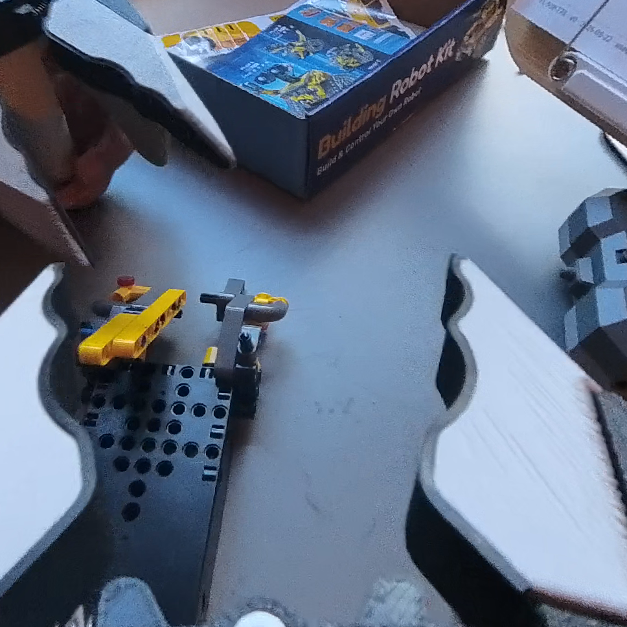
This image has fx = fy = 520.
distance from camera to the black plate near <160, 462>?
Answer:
18.5 centimetres.
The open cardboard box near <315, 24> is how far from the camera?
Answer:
41.0 centimetres.
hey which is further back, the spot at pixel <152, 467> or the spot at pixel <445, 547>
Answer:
The spot at pixel <152, 467>.
